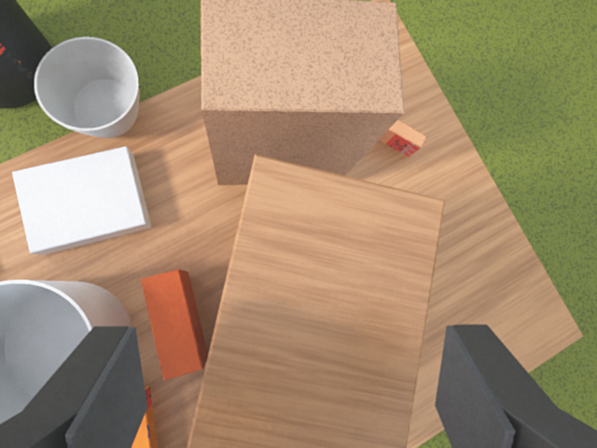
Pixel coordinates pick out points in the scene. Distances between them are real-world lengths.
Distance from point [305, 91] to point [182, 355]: 16.9 cm
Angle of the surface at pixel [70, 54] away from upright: 11°
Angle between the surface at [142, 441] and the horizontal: 0°
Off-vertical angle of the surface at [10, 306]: 0°
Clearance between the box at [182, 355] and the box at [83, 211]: 3.7 cm
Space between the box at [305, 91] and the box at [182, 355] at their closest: 6.7 cm
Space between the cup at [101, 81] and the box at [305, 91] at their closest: 4.8 cm
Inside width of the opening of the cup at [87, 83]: 6.1 cm
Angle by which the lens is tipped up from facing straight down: 11°
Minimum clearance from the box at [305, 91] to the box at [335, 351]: 3.5 cm
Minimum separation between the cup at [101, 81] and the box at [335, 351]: 10.5 cm
